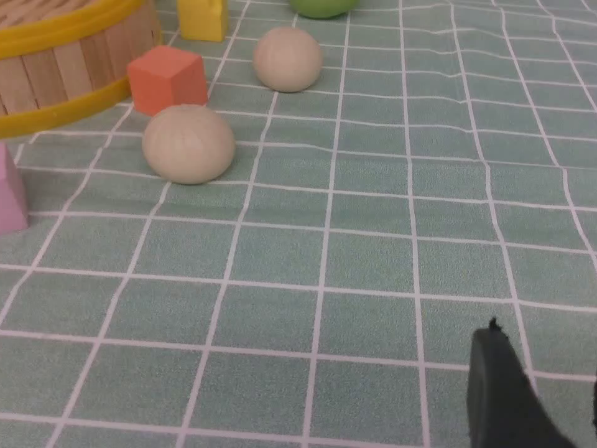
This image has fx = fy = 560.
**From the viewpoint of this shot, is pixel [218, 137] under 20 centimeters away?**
no

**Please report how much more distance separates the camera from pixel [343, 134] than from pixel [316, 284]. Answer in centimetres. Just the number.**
10.2

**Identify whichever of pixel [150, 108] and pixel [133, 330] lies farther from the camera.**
pixel [150, 108]

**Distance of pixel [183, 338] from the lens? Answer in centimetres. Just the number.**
26.5

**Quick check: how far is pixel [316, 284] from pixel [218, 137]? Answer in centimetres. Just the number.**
11.1

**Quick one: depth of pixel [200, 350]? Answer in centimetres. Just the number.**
26.0

